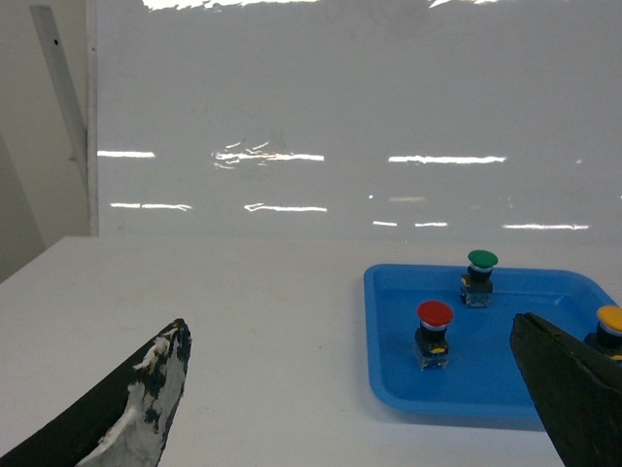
forward distance from fingertips along the gripper's pointing direction to the yellow cap @ [607, 316] (metres):
0.244
the round red-capped push button @ [434, 313] L-R distance from jaws (metres):
0.121 right
fingertip-to-yellow cap @ [607, 316] lateral offset (metres):
0.308 right
end effector advance needed to reach the round red-capped push button @ [434, 313] (metres):
0.252
